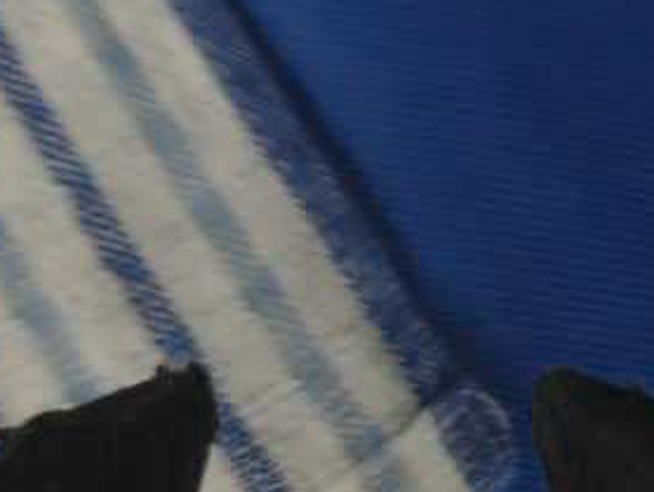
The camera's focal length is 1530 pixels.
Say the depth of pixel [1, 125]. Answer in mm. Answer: Pixel [1, 125] sits about 213 mm away.
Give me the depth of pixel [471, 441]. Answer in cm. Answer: 20.4 cm, roughly.
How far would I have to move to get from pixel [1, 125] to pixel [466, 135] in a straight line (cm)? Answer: approx 6.4 cm
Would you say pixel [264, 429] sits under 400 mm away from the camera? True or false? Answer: true
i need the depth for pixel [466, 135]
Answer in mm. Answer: The camera is 213 mm from pixel [466, 135].
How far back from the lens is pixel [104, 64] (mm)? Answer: Estimated at 215 mm.
